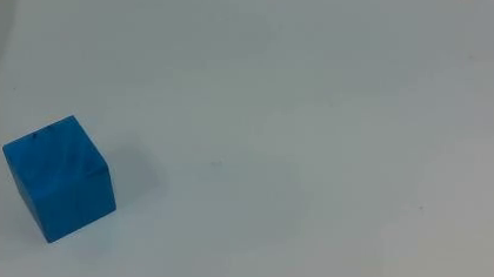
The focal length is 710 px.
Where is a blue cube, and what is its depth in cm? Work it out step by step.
Pixel: (59, 178)
Opposite edges: (38, 129), (86, 224)
Size in pixels = √((86 - 38)² + (224 - 129)²) = 106 px
True size ≈ 6.8 cm
Distance = focal length × true size / size in pixels = 710 × 6.8 / 106 = 45.5 cm
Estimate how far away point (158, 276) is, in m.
0.435
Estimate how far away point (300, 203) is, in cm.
46.6
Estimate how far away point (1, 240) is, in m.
0.455
